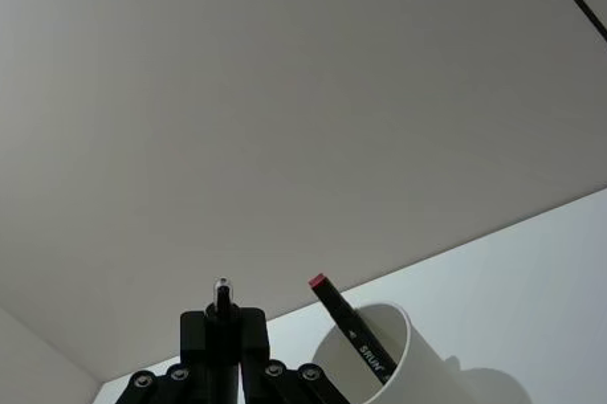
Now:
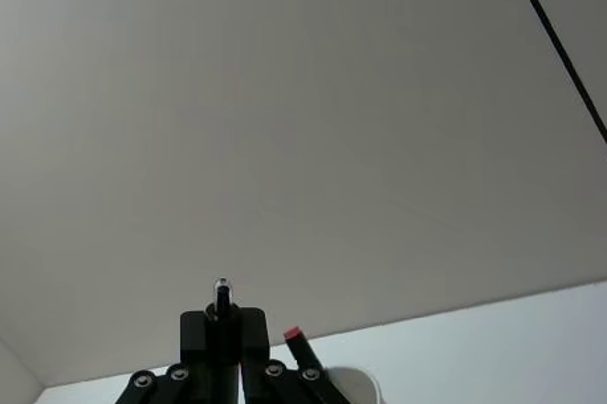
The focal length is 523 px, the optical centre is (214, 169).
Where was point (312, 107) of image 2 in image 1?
[304, 57]
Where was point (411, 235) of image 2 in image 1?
[427, 167]
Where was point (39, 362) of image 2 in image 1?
[91, 358]
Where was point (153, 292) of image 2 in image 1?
[185, 271]
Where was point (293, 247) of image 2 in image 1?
[313, 201]
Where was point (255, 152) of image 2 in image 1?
[257, 113]
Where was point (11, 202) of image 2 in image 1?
[34, 206]
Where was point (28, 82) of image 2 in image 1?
[28, 85]
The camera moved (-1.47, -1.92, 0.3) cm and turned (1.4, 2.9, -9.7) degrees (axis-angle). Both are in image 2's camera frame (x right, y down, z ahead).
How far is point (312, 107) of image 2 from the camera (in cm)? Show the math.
In image 1: (304, 57)
Lens distortion: small
With the camera's turn undone = (304, 57) rotated by (-1.4, -2.9, 9.7) degrees = (293, 85)
Disparity in y = 85 − 107 = -22 px
Pixels from centre = 85 − 169 = -84 px
Depth = (focal length × move down − pixels from centre × move ahead) ÷ disparity = (523 × (-1.92) − (-84) × 0.3) ÷ (-22) = (-1004.16 − (-25.2)) ÷ (-22) = -978.96 ÷ (-22) = 44.5 cm
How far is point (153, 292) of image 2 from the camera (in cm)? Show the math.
In image 1: (185, 271)
Lens distortion: small
With the camera's turn undone = (185, 271) rotated by (-1.4, -2.9, 9.7) degrees = (140, 276)
Disparity in y = 276 − 292 = -16 px
Pixels from centre = 276 − 169 = 107 px
Depth = (focal length × move down − pixels from centre × move ahead) ÷ disparity = (523 × (-1.92) − 107 × 0.3) ÷ (-16) = (-1004.16 − 32.1) ÷ (-16) = -1036.26 ÷ (-16) = 64.8 cm
